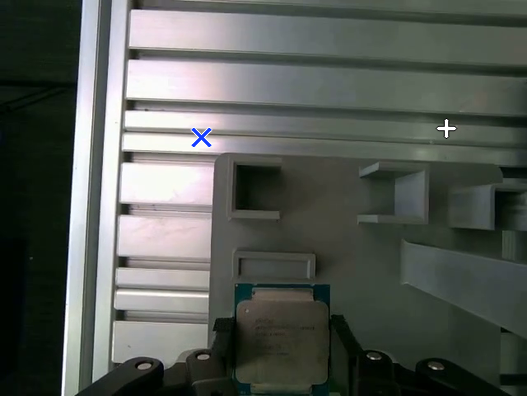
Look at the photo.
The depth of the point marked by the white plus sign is 25.2 centimeters.
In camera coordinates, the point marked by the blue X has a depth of 25.0 centimeters.
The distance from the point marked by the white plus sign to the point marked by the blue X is 19.0 centimeters.
